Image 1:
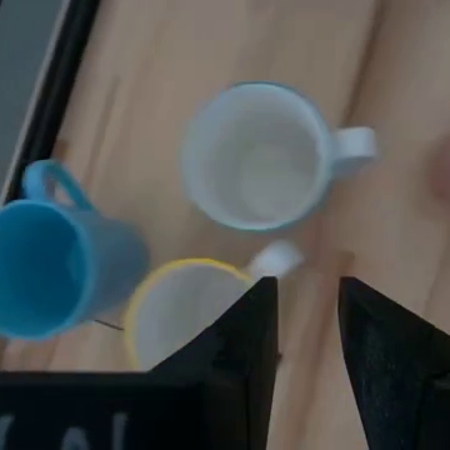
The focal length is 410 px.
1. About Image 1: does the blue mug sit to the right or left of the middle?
Left
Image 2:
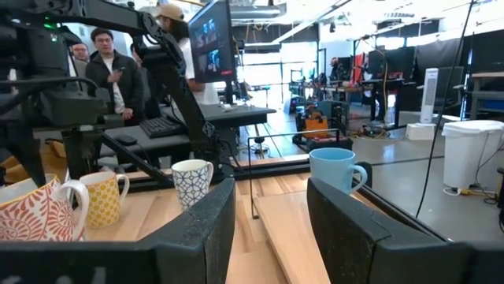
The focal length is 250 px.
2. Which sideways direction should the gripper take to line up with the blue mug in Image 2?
Right
